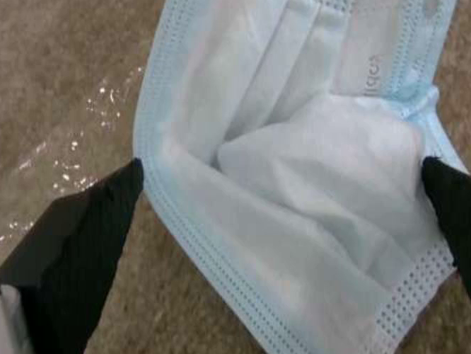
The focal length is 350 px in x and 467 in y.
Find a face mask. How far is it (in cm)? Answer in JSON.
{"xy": [288, 124], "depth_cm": 13.5}
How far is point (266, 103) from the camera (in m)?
0.14
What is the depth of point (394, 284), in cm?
11.8
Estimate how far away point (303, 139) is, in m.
0.13
